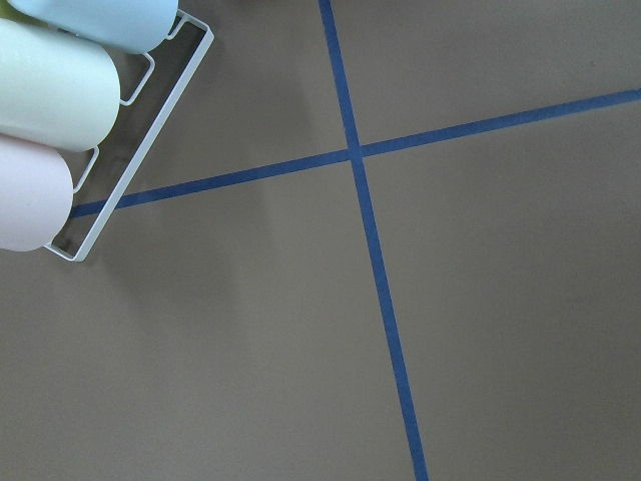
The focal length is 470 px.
the spot at pixel x=476, y=67 distance from viewpoint (cm) = 39
camera-nearest of the spot at pixel x=106, y=109 and the spot at pixel x=243, y=444 = spot at pixel x=106, y=109
the spot at pixel x=70, y=341 depth (cm) = 39
the spot at pixel x=582, y=381 distance from viewpoint (cm) = 37
the spot at pixel x=290, y=158 camera distance (cm) = 39
3D distance between the spot at pixel x=476, y=67 and the spot at pixel x=524, y=442 (cm) = 31
depth at the spot at pixel x=524, y=442 (cm) = 37
distance from the spot at pixel x=106, y=109 to the spot at pixel x=243, y=444 (cm) = 27
